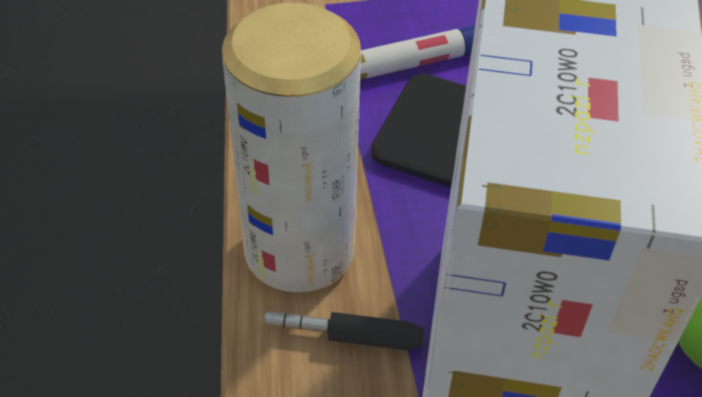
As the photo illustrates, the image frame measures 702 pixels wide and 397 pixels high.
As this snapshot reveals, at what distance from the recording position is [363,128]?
0.517 m

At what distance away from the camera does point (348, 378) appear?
416mm

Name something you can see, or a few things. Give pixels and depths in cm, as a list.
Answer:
- plug [354,329]: 41.8 cm

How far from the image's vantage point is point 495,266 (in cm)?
21.9

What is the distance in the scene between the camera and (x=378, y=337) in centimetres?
41.8

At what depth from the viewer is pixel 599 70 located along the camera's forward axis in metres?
0.235

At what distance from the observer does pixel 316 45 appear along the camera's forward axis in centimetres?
35.7

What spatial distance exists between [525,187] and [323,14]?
0.181 metres

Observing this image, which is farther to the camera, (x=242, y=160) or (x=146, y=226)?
(x=146, y=226)

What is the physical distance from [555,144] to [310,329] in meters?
0.228

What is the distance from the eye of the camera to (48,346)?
4.979 ft

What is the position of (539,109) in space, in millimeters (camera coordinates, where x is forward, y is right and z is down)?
(226, 45, -21)

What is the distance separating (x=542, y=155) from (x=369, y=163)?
0.940 feet

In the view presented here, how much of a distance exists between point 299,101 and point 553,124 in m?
0.143

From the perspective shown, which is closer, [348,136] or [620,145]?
[620,145]

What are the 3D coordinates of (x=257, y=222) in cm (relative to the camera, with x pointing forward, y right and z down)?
(41.0, -4.1, 1.0)

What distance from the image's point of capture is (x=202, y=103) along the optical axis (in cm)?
189.0

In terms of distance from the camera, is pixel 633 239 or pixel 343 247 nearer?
pixel 633 239
